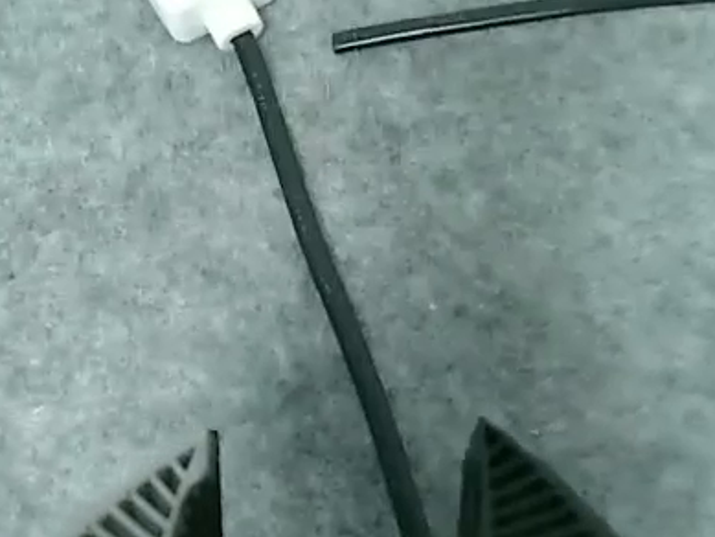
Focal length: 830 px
**How far is the point at (x=703, y=337) away from the point at (x=116, y=74)? Answer in m.**
0.129 m

**Roughly how far is the point at (x=342, y=140) from the point at (x=363, y=328) in the actual scene? Answer in m.**
0.038 m

**What is the distance between the camera and the point at (x=703, y=337)? Answer in m.**
0.170 m

**Say how far the point at (x=684, y=324) is from the point at (x=177, y=46). Answer in m.**
0.117 m

**I need to know if the point at (x=177, y=46) is closer than 0.08 m to the camera.**
No

